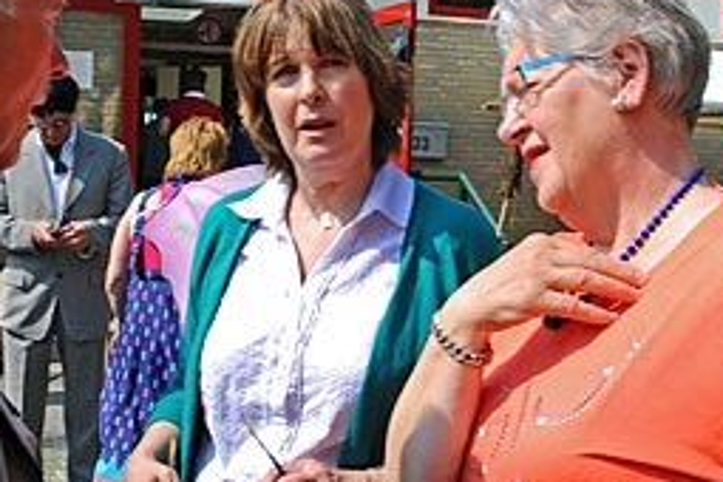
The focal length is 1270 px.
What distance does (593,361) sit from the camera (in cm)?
189

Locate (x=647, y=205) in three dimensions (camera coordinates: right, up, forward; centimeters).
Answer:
(46, 6, 207)

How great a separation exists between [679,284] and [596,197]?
0.93 feet

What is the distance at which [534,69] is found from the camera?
2151 mm

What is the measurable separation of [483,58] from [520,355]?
14.2 metres

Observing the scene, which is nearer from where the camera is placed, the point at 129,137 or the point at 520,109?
the point at 520,109

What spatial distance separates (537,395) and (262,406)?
0.88 meters

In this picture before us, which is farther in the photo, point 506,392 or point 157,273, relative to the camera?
point 157,273

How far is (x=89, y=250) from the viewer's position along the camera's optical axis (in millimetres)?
6589

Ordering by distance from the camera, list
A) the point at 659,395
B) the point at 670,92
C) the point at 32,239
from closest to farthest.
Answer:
1. the point at 659,395
2. the point at 670,92
3. the point at 32,239

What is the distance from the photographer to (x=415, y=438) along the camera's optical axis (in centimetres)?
218

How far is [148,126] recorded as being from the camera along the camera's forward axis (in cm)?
1542

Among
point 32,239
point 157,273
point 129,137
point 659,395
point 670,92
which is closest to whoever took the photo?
point 659,395

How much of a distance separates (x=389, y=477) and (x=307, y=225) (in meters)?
0.80

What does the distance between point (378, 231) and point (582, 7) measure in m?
0.86

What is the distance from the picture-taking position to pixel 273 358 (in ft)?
8.84

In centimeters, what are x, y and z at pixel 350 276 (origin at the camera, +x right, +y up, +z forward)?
(-2, -8, 274)

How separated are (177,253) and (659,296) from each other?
1.94 meters

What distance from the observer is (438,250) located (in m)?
2.71

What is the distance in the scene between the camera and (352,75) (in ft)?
9.50

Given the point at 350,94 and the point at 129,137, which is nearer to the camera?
the point at 350,94

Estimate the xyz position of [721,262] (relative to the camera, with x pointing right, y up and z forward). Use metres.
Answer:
(0.52, -0.03, 1.85)

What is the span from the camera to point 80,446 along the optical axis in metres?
6.41
